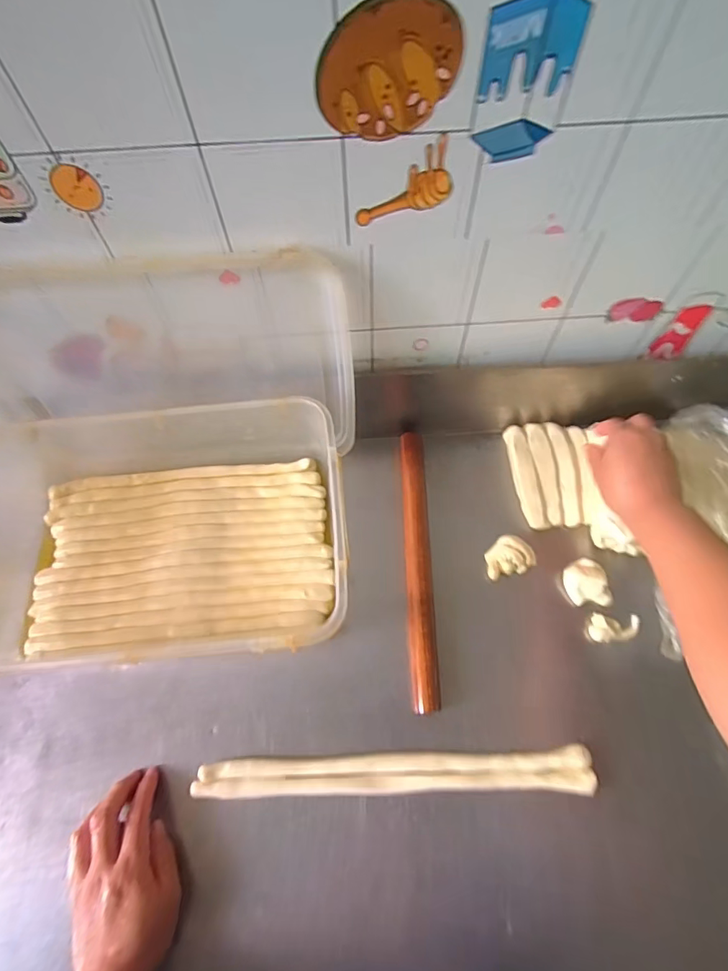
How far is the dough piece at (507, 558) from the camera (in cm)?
50.9
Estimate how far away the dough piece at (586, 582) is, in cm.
49.7
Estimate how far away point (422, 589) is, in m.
0.495
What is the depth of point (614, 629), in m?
0.476
